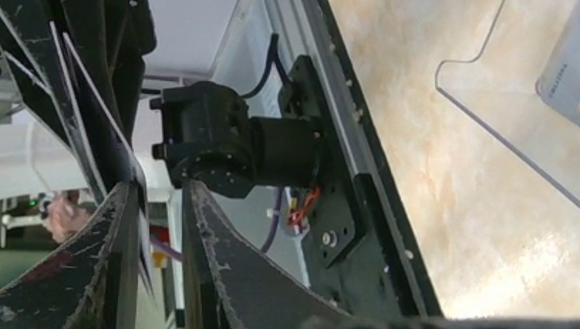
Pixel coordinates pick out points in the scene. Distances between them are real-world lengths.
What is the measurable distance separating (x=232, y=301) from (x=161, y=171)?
43.7 centimetres

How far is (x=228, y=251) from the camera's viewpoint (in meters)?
0.100

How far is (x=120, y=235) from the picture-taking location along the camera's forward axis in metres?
0.104

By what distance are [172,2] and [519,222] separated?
56.3 cm

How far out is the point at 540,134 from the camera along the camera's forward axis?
35.3 centimetres

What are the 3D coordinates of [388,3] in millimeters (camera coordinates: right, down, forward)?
(75, -125, 490)

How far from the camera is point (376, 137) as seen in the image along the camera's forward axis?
512 mm

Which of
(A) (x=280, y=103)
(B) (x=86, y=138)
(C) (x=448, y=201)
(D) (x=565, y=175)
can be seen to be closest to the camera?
(B) (x=86, y=138)

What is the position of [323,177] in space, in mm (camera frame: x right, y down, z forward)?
(27, 10, 558)

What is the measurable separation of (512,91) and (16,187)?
370 millimetres

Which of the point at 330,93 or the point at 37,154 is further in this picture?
the point at 330,93

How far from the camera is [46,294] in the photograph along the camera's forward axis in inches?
3.07

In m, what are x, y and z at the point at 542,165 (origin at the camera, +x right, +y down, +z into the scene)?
(0.130, 0.000, 0.351)

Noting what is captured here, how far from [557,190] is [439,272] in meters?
0.110

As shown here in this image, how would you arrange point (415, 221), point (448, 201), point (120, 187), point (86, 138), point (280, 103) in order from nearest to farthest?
1. point (120, 187)
2. point (86, 138)
3. point (448, 201)
4. point (415, 221)
5. point (280, 103)

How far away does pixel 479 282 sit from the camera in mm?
394

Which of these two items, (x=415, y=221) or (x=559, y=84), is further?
(x=415, y=221)

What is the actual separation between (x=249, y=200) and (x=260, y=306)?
26.15 inches

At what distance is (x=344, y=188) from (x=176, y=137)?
14.4 centimetres

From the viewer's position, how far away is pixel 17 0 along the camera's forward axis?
182mm

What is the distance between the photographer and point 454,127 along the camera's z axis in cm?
41.6

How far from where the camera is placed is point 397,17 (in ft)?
1.570

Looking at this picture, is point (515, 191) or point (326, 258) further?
point (326, 258)
